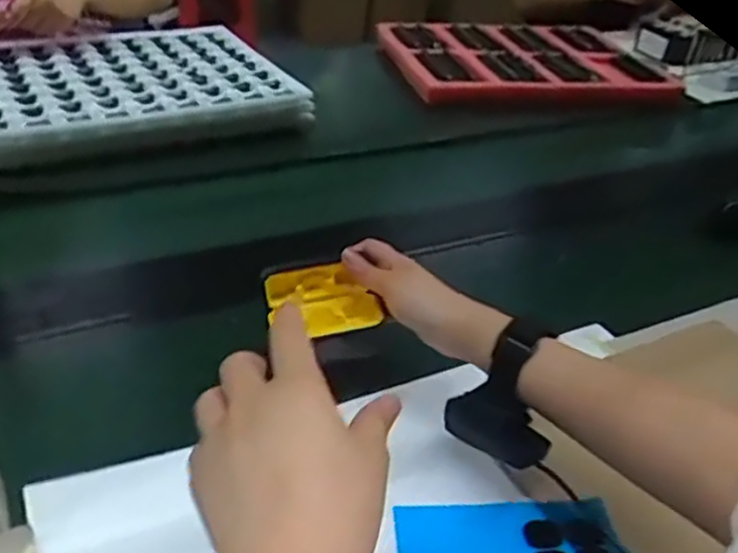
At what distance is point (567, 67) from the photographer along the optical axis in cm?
114.0

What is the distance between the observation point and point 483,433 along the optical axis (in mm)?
472

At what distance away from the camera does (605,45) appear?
1.32 m

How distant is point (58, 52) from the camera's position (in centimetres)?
103.6

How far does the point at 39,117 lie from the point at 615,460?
0.74m

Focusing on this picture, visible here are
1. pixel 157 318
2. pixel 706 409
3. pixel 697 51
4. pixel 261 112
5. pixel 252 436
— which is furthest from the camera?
pixel 697 51

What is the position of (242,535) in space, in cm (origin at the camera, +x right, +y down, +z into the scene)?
(-4.2, 8.7, 23.3)

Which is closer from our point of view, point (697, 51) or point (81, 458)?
point (81, 458)

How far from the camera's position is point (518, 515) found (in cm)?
47.8

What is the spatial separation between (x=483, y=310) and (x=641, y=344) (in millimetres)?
229

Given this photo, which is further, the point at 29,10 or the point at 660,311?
the point at 29,10

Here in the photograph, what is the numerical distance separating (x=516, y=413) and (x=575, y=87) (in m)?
0.78

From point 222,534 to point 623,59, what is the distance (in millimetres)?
1239

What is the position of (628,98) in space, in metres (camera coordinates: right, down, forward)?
(0.419, -0.288, 1.126)

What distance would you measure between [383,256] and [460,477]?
17.1 cm

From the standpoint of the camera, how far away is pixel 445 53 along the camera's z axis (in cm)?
119.2

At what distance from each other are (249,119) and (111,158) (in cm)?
18.1

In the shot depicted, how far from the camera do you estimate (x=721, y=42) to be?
1328 mm

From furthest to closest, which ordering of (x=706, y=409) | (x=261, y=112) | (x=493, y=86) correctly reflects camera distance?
(x=493, y=86) → (x=261, y=112) → (x=706, y=409)

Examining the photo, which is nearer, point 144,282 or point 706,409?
point 706,409

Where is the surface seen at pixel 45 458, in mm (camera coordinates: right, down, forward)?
(-369, 208, 795)

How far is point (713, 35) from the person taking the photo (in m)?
1.31

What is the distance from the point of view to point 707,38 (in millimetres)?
1300
